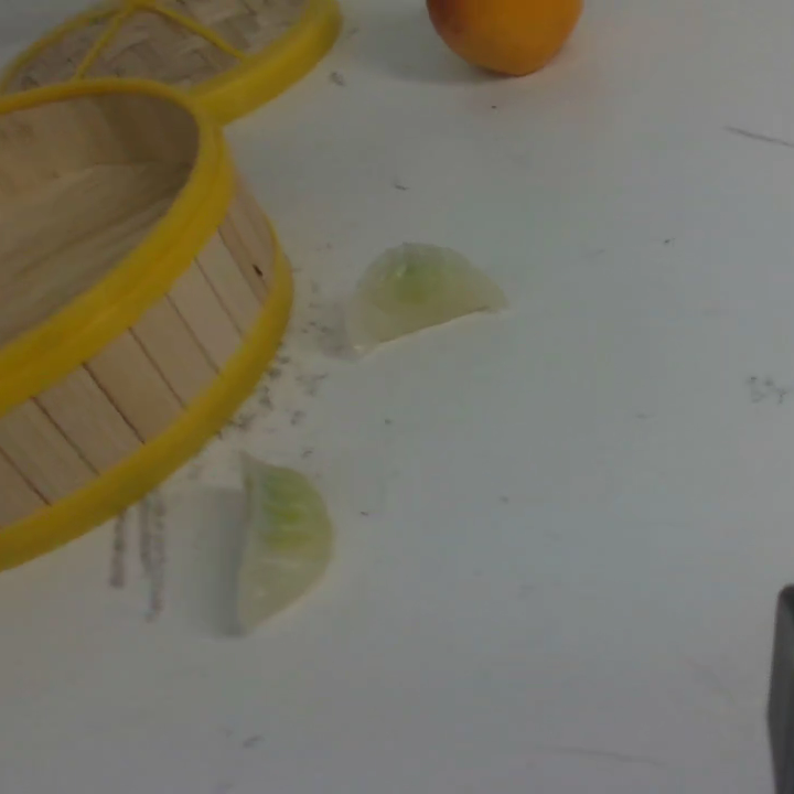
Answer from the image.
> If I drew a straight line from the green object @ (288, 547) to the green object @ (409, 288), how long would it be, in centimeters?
Approximately 11.8 cm.
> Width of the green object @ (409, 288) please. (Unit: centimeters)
Best guess: 3.3 cm.
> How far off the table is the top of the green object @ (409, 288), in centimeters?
It reaches 2.9 cm.
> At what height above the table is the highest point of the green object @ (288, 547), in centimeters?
Its top is 2.6 cm up.
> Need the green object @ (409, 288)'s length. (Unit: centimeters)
I'd put the green object @ (409, 288) at 5.1 cm.
